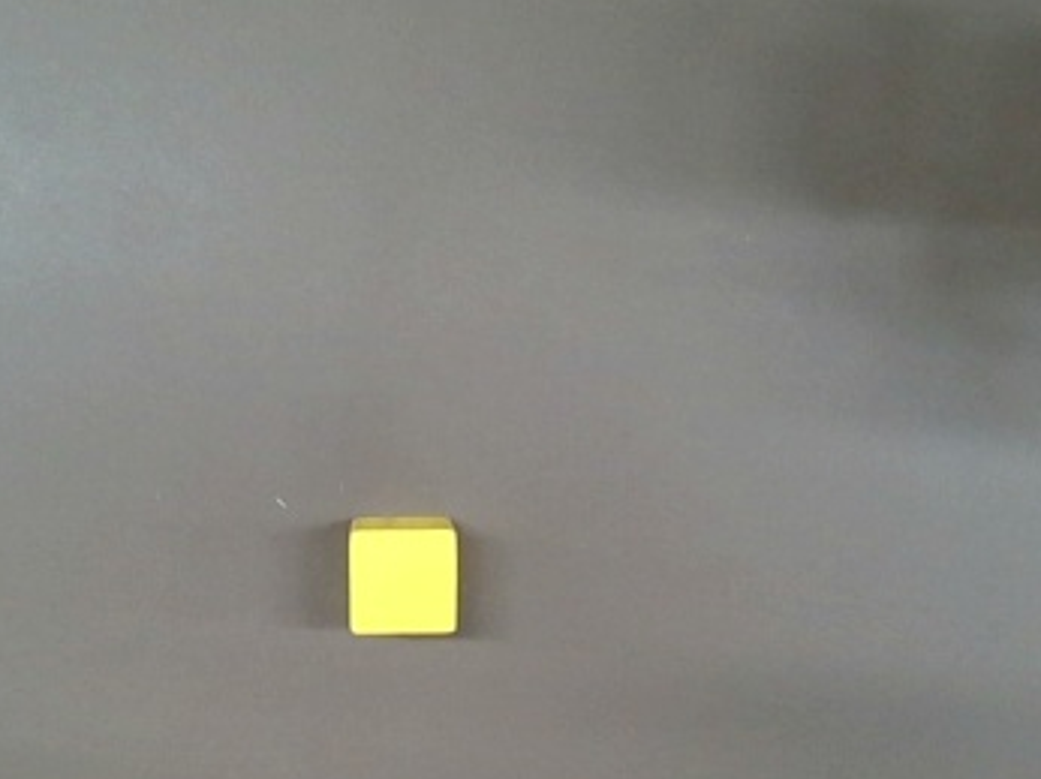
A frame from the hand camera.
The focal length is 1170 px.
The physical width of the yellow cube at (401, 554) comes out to 0.049 m.
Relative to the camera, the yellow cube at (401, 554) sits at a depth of 0.539 m.
